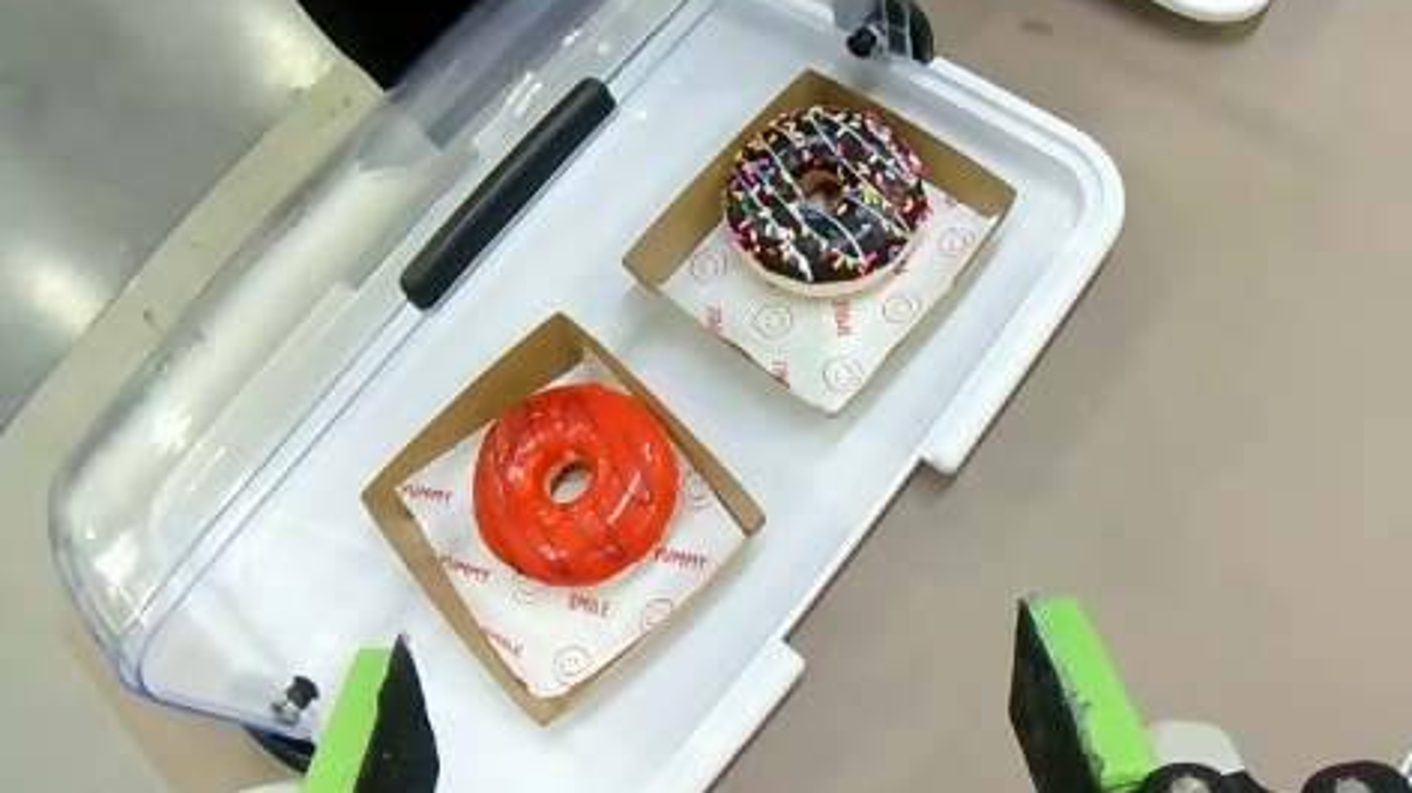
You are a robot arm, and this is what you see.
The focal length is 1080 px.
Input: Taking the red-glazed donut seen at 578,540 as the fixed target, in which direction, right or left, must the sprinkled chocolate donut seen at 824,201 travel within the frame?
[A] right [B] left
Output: [B] left
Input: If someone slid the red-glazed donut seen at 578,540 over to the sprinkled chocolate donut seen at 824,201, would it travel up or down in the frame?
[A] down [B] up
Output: [B] up
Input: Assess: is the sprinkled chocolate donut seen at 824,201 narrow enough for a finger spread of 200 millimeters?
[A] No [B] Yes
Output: [B] Yes
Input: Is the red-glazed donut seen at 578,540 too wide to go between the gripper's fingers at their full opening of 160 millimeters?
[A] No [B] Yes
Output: [A] No
